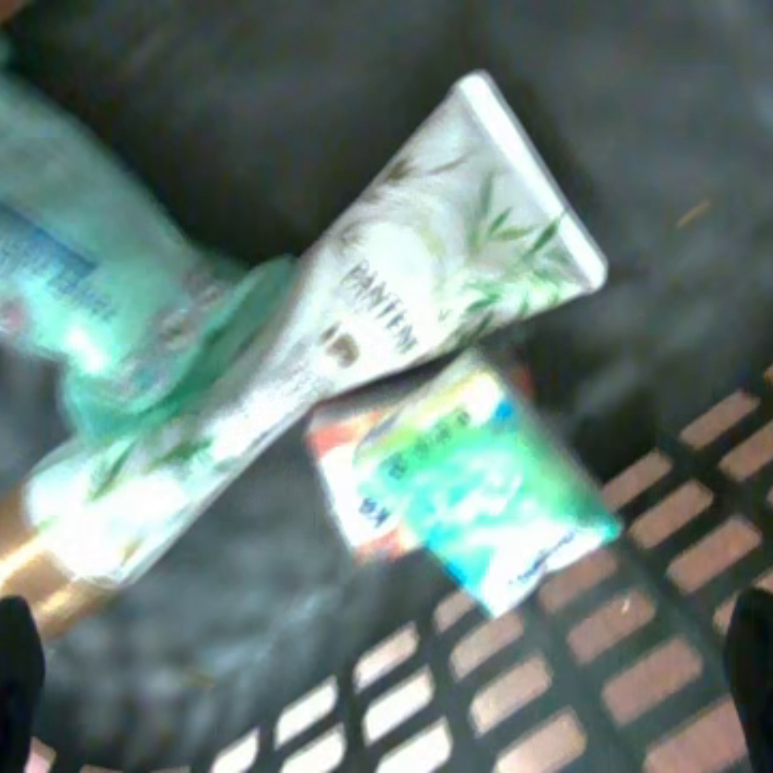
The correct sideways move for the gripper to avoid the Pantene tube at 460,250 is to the left.
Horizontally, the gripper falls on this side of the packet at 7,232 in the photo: right
